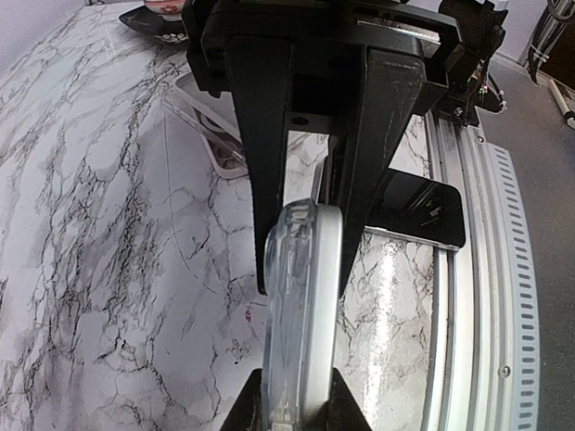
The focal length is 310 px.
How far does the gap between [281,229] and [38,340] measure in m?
0.253

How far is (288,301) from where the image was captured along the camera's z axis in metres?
0.080

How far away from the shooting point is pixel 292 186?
0.281 meters

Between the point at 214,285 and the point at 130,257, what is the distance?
0.078 m

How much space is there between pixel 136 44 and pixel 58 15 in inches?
13.27

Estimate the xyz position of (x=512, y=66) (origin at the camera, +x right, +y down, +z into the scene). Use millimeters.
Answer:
(463, -311, 482)

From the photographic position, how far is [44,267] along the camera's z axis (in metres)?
0.224

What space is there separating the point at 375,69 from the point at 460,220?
0.236 m

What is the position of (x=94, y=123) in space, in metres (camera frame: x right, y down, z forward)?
(-0.227, -0.108, 0.310)

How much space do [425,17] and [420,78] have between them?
2.9 cm

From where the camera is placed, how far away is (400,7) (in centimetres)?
8.9

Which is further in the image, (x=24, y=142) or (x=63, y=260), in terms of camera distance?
(x=24, y=142)

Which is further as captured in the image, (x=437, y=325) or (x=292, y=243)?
(x=437, y=325)

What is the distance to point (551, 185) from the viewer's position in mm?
323

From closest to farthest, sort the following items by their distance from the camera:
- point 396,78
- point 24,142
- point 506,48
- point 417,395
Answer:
point 396,78 → point 417,395 → point 24,142 → point 506,48

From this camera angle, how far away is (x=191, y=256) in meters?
0.242

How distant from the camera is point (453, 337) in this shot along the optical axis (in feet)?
0.729

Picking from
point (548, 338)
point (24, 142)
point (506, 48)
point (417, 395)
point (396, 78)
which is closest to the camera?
point (396, 78)

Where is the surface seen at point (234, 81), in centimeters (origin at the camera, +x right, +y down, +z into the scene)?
(-1.6, -3.9, 8.5)

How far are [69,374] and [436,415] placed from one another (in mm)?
289

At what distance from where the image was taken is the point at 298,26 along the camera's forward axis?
8.5 cm

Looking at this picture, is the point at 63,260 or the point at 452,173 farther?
the point at 452,173

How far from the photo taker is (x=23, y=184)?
0.866 feet
